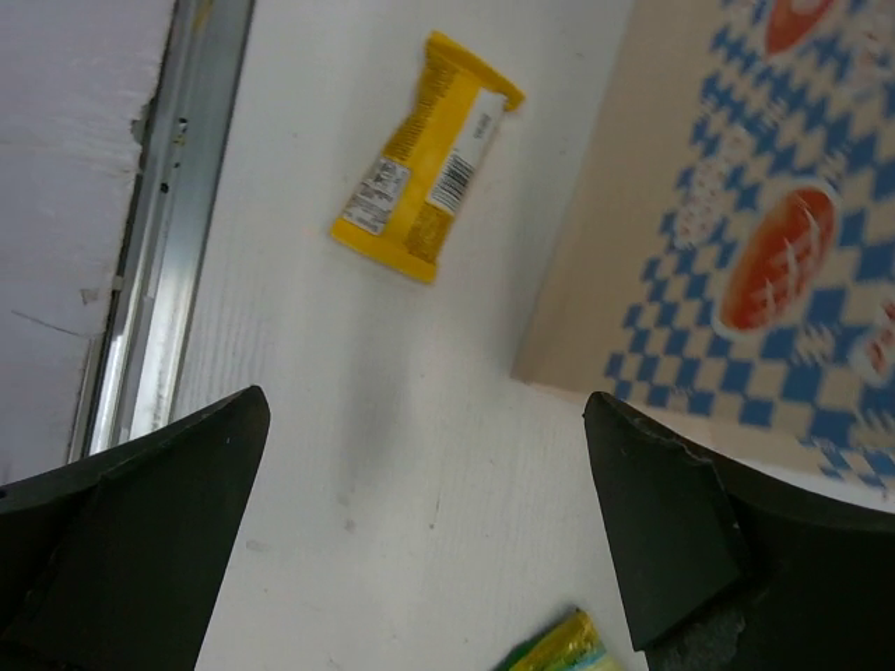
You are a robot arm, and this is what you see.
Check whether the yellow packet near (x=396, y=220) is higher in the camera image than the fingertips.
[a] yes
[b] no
[a] yes
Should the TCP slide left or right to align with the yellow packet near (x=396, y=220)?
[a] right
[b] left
[b] left
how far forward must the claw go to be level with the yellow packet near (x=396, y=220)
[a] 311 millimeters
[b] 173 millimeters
[b] 173 millimeters
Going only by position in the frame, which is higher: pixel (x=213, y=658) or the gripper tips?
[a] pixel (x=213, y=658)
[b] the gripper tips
[b] the gripper tips
